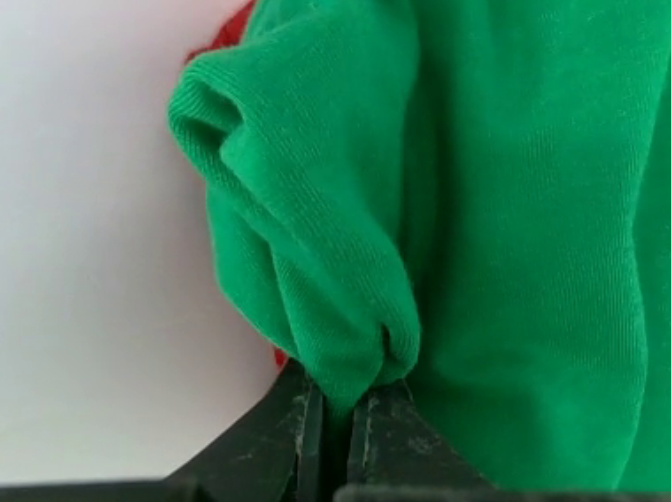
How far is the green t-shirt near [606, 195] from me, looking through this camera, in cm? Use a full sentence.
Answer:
The green t-shirt near [606, 195] lies at roughly 12.4 cm from the camera.
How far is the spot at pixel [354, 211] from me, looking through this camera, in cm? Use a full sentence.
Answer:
The spot at pixel [354, 211] lies at roughly 10.9 cm from the camera.
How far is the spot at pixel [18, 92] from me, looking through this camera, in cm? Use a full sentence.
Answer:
The spot at pixel [18, 92] lies at roughly 21.3 cm from the camera.
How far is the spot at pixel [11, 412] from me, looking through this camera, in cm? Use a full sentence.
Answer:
The spot at pixel [11, 412] lies at roughly 21.3 cm from the camera.
